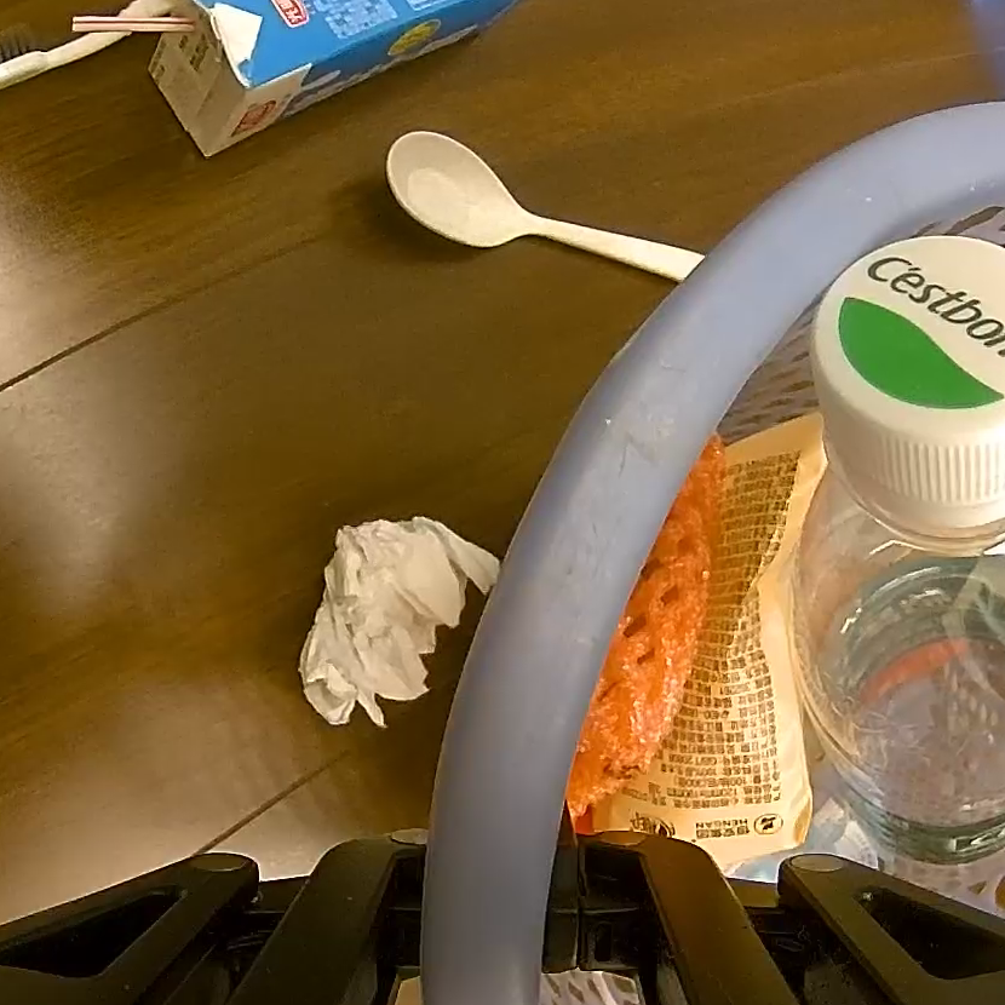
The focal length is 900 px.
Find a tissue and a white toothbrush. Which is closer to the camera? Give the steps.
Tissue: pixel (394, 576), depth ≈ 23.1 cm
White toothbrush: pixel (4, 57), depth ≈ 17.5 cm
Comparison: 17.5 < 23.1
Answer: white toothbrush
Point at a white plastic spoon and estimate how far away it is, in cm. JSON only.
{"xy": [448, 188], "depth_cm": 24.5}
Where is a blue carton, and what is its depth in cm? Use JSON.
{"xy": [293, 24], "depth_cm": 17.9}
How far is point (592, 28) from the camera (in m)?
0.278
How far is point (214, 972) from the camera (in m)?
0.075
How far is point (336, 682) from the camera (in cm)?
22.6
